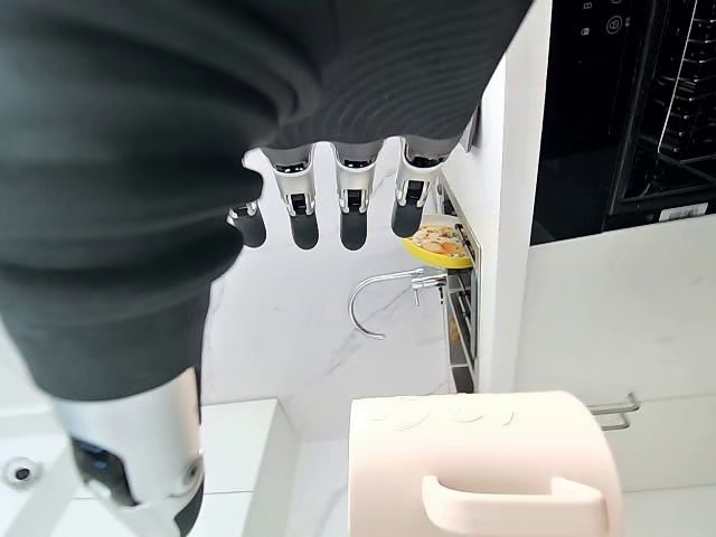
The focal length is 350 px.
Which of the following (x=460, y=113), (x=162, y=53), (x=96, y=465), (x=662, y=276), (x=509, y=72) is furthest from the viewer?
(x=662, y=276)

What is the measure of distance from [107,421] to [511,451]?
0.337ft

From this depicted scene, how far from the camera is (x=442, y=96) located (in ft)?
0.265

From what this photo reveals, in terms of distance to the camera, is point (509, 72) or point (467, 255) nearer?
point (509, 72)

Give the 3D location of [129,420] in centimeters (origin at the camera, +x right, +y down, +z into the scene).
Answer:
(-3.7, 2.4, 6.3)

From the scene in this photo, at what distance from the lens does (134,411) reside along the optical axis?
63mm

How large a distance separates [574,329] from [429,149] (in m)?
0.635

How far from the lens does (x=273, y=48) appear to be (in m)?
0.049

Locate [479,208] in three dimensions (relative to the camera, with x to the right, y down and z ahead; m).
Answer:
(0.194, -0.108, 0.492)

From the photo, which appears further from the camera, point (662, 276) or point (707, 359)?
point (707, 359)

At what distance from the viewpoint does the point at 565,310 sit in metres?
0.593

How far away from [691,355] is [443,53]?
869 millimetres

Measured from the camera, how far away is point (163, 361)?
6.2 centimetres

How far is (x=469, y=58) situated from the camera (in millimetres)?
70

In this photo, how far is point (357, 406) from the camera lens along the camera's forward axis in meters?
0.126

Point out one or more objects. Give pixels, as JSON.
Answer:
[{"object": "pink mug", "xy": [481, 464]}]

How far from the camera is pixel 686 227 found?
19.23 inches

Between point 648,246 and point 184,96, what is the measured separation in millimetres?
663
